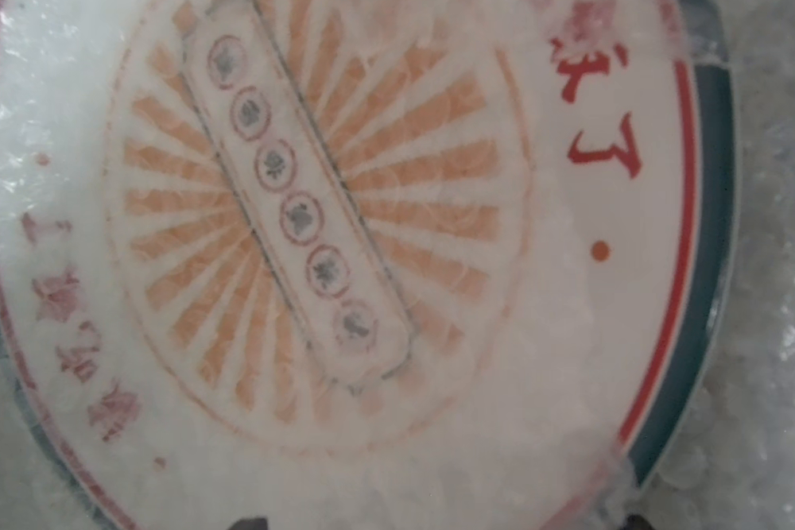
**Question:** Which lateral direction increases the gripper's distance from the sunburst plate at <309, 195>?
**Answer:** right

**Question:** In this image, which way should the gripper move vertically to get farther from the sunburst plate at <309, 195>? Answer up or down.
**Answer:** down

